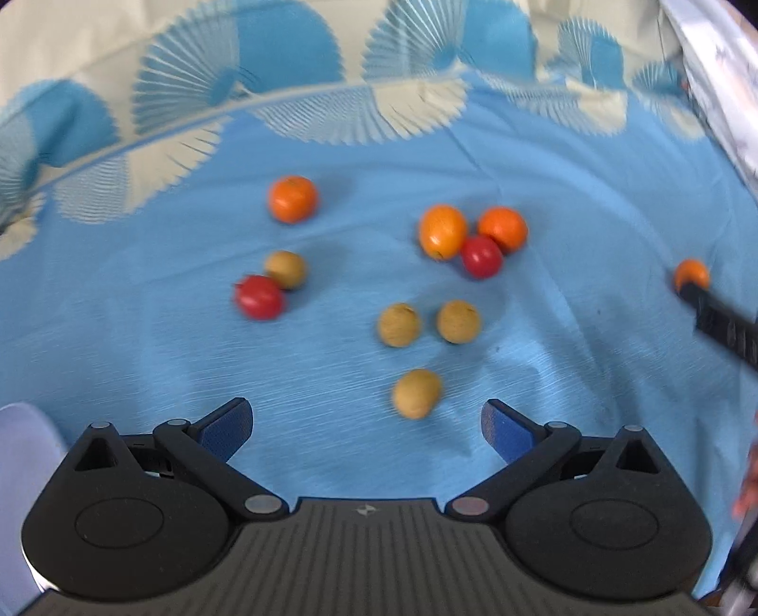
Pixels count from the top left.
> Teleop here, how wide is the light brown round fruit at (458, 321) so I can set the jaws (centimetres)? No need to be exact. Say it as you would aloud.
three centimetres
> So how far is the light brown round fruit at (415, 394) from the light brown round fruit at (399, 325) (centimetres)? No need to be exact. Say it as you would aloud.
four centimetres
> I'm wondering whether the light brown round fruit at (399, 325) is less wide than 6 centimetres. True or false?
true
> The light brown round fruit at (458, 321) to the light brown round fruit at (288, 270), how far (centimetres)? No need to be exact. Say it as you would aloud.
eleven centimetres
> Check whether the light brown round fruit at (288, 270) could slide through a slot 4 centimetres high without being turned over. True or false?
true
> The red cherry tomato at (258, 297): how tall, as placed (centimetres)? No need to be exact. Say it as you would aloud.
two centimetres
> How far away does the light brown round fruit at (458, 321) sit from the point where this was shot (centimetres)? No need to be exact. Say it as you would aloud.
twenty centimetres
